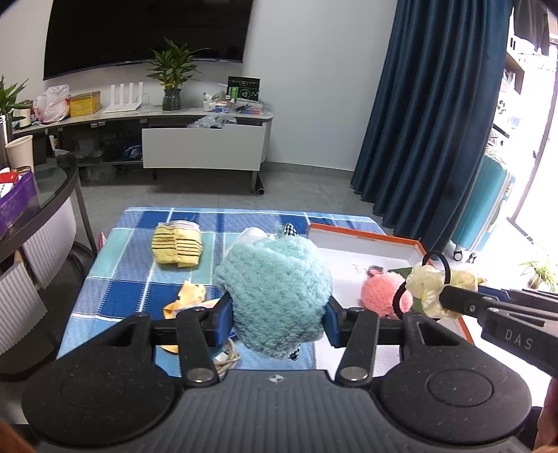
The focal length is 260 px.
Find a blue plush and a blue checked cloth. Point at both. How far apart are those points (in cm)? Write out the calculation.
Blue plush: at (278, 283), depth ≈ 12.1 cm
Blue checked cloth: at (125, 282), depth ≈ 33.3 cm
Gap in the image plane ≈ 23.0 cm
Depth gap = 33.3 − 12.1 = 21.2 cm
Distance = √(gap in the image plane² + depth gap²) = √(23.0² + 21.2²) = 31.3 cm
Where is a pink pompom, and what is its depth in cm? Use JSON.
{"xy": [378, 290], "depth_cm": 33.0}
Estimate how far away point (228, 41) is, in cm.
115.1
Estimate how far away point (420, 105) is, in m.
1.10
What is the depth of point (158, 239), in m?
0.36
